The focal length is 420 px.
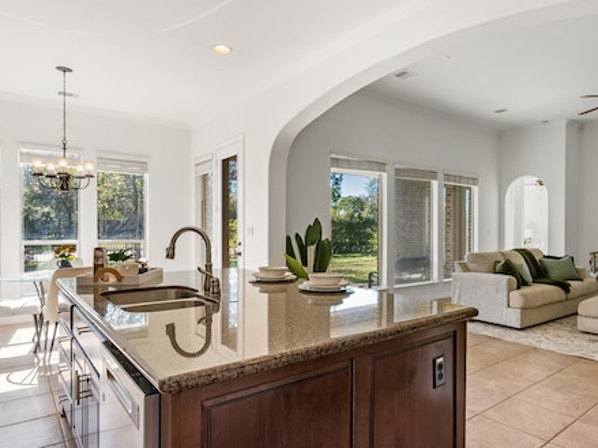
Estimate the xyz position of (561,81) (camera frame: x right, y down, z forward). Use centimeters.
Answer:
(314, -171, 482)

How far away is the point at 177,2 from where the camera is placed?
3.01m

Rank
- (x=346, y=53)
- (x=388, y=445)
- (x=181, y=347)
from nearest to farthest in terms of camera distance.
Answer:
(x=181, y=347), (x=388, y=445), (x=346, y=53)

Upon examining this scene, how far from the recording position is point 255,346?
114cm

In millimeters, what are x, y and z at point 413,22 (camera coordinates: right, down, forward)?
(819, -1433, 2935)

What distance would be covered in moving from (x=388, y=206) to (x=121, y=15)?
396 cm

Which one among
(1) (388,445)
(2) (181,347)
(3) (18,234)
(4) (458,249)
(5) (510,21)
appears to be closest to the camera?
(2) (181,347)

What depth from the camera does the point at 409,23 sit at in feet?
9.73

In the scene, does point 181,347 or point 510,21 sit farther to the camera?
point 510,21

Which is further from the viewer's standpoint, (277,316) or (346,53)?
(346,53)

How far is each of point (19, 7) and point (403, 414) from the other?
364 cm

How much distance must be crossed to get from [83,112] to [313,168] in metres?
3.16

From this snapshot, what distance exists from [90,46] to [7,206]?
8.50 ft

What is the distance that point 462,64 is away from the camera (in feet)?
14.7

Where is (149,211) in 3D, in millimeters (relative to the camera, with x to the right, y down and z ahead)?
(-2147, -176, 6208)

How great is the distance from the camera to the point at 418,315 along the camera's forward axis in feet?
4.89

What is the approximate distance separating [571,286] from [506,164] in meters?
2.94

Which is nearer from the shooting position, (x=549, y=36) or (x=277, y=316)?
(x=277, y=316)

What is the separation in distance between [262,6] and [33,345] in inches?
154

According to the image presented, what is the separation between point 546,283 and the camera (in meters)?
5.07

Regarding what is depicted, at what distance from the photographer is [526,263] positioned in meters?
5.36

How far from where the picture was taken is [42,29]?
3.46 metres

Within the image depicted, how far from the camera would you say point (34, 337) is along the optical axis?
418 centimetres
